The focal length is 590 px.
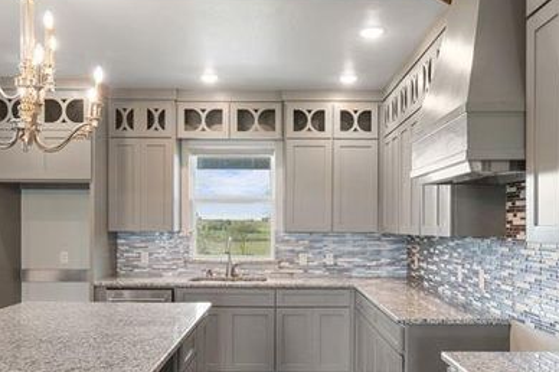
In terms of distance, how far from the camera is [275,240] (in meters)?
5.88

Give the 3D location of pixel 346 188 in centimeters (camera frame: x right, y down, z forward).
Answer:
(64, 3, 558)

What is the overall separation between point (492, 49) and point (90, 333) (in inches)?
85.0

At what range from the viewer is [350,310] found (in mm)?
5187

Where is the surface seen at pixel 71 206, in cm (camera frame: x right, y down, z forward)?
(-203, 22, 577)

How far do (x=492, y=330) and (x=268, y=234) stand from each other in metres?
3.05

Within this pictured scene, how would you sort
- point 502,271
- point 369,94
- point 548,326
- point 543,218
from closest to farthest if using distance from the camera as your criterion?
point 543,218 < point 548,326 < point 502,271 < point 369,94

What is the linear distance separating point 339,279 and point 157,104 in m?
2.40

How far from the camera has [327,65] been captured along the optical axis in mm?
4695

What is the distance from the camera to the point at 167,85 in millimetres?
5504

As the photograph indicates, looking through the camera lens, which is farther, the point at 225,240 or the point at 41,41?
the point at 225,240

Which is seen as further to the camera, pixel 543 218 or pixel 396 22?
pixel 396 22

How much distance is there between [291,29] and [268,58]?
0.69m

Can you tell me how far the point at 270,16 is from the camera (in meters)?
3.65

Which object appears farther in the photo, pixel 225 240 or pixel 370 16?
pixel 225 240

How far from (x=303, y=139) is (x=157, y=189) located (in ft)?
4.76

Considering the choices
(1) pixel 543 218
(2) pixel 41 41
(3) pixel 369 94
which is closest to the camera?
(1) pixel 543 218

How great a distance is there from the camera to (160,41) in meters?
4.15

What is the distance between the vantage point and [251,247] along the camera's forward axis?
19.3ft

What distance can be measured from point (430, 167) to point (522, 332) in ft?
3.19

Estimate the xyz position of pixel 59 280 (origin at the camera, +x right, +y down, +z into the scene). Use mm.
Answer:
(-2133, 932, 5707)

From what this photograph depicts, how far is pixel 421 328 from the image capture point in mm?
3229

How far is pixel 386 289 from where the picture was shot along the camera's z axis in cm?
483
